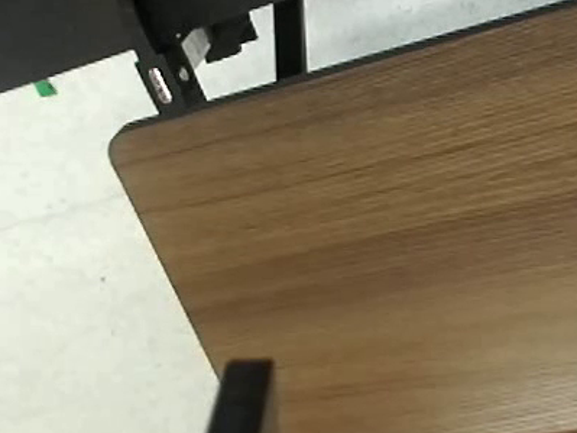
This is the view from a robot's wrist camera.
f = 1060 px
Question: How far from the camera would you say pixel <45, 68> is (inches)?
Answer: Roughly 24.4 in from the viewpoint.

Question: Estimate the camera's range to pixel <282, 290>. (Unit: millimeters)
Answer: I'd say 704 mm.

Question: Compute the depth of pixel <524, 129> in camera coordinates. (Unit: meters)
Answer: It's 0.607 m away.

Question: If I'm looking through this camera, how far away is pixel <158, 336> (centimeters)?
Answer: I'd say 177.9 cm.

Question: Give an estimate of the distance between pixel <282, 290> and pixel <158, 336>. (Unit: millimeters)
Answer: Best guess: 1106 mm.

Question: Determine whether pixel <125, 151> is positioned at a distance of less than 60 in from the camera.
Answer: Yes.

